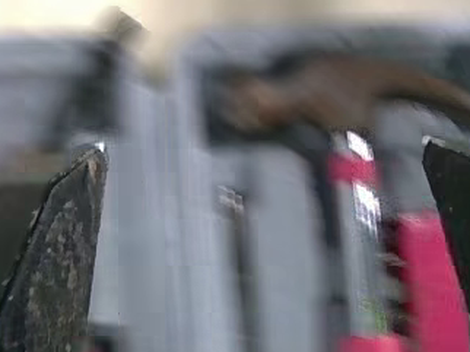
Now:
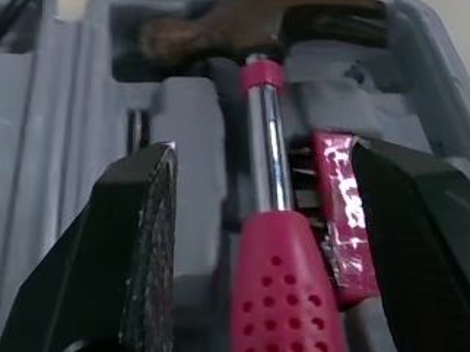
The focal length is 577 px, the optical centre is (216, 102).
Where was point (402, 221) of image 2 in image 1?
on the gripper
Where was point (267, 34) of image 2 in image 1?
[361, 117]
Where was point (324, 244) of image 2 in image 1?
[415, 347]
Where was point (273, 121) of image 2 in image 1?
[368, 221]
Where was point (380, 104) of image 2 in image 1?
hidden
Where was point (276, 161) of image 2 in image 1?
[372, 266]
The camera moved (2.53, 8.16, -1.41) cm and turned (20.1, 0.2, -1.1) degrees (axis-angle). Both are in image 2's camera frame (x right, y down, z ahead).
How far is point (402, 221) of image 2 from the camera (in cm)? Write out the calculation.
In image 1: it moves with the camera, so can't triangulate
Depth ≈ 7.6 cm
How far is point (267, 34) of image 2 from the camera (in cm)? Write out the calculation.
In image 1: (361, 117)
Lens distortion: small
Corrected for the turn = (361, 117) rotated by (-20.1, -0.2, 1.1) degrees = (367, 333)
Disparity in y = 333 − 34 = 299 px
Pixels from centre = 333 − 102 = 231 px
Depth = (focal length × move down − pixels from centre × move ahead) / disparity = (577 × 8.16 − 231 × (-1.41)) / 299 = (4708.32 − (-325.71)) / 299 = 5034.03 / 299 = 16.8 cm
